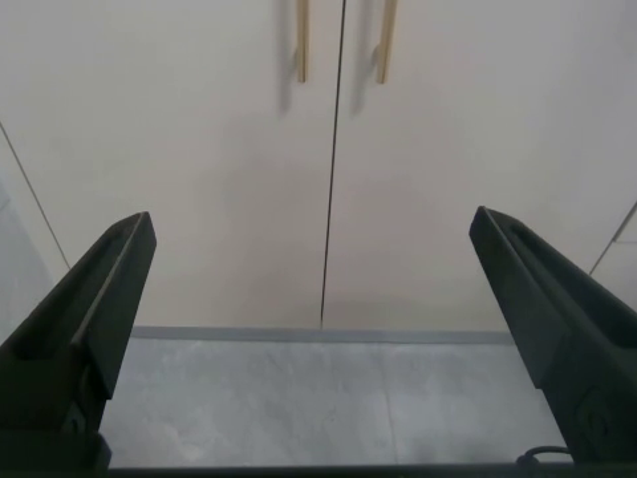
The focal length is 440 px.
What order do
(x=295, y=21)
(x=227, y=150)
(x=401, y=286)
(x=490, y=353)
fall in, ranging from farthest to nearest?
(x=490, y=353) → (x=401, y=286) → (x=227, y=150) → (x=295, y=21)

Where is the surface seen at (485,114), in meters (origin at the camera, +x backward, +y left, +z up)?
(-0.530, -0.195, 0.146)

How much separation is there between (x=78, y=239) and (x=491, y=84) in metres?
0.586

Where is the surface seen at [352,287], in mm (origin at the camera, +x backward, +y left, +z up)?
(-737, -56, -82)

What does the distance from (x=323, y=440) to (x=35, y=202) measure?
622mm

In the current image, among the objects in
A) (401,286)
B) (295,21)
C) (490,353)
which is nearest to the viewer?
(295,21)

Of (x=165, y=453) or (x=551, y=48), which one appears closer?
(x=551, y=48)

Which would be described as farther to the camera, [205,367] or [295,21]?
[205,367]

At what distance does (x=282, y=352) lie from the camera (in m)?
0.901

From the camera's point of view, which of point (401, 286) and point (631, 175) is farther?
point (401, 286)

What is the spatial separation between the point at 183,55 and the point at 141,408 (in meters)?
0.663

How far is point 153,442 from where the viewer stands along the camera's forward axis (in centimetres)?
77.1

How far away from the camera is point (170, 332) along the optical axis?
0.891m

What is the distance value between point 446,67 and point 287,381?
0.637 meters

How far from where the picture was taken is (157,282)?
2.270ft

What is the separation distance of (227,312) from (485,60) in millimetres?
546

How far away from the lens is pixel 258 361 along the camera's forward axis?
886mm

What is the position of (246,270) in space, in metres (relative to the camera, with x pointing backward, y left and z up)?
(-0.690, 0.116, -0.050)

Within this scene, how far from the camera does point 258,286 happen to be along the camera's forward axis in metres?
0.721

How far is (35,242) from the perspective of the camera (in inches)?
24.17

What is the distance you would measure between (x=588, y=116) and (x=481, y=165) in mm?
127

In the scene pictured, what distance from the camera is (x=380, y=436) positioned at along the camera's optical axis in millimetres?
807

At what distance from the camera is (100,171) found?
1.775 ft
